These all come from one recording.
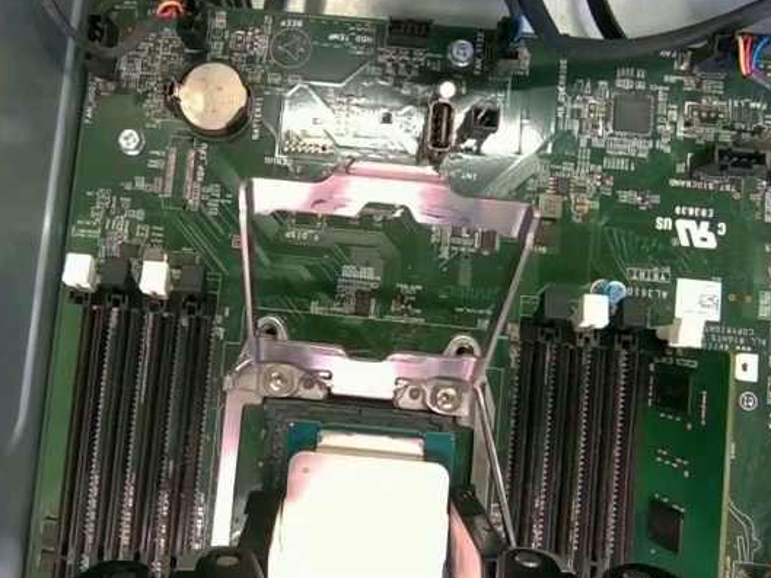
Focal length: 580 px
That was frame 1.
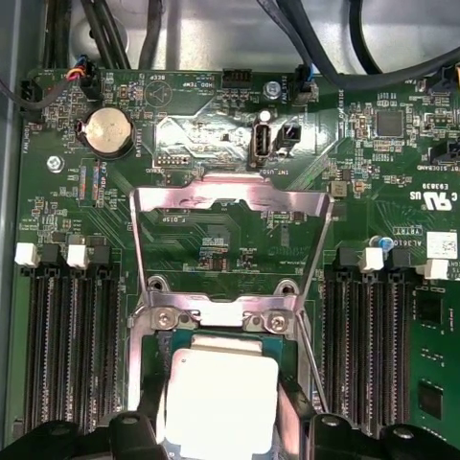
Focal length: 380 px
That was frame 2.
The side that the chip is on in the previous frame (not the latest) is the right.
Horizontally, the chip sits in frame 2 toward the right.
